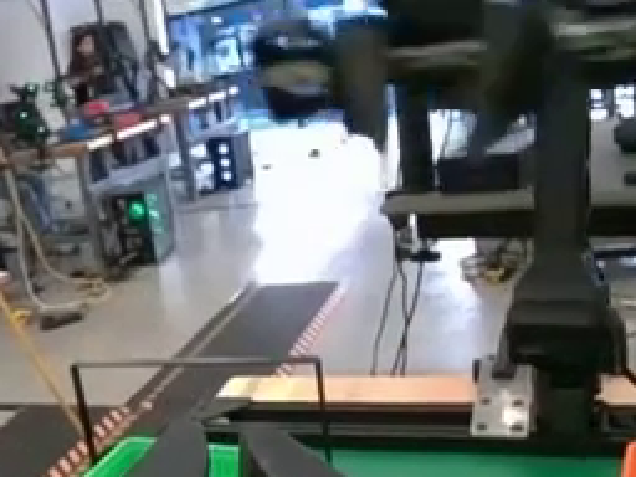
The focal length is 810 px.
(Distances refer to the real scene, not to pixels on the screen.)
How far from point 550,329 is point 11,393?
10.558 ft

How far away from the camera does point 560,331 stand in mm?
734

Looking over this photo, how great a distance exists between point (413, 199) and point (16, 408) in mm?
2633

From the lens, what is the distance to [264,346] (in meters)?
3.507

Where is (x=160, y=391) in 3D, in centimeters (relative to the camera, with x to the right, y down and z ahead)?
(-66.0, 63.5, 326.9)

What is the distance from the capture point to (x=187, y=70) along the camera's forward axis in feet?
18.277

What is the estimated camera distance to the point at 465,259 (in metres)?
4.243

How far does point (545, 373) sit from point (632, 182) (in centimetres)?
41.8

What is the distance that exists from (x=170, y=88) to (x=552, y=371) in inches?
198.52

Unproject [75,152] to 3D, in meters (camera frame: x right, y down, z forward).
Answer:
(-1.572, -0.563, 5.103)

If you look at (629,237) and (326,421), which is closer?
(326,421)

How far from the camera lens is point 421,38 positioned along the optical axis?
40.0 centimetres

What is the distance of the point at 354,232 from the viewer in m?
5.119

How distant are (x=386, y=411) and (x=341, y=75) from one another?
539 millimetres

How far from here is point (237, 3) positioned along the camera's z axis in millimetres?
5596

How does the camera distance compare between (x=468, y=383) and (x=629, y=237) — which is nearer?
(x=468, y=383)

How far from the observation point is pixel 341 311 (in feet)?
12.514

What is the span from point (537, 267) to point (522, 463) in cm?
17.9

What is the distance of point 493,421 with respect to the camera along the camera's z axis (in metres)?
0.808

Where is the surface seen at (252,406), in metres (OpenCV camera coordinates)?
(-0.076, 0.190, 0.903)
